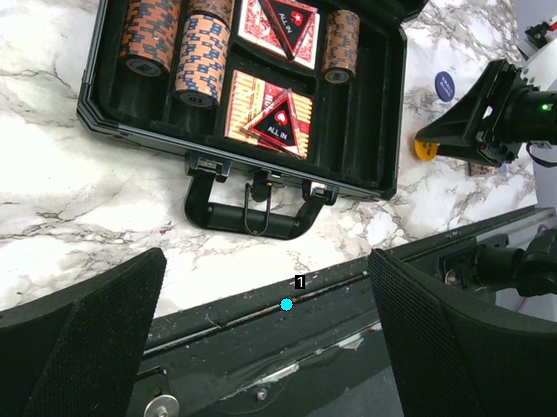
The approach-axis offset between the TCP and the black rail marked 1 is 8 cm.
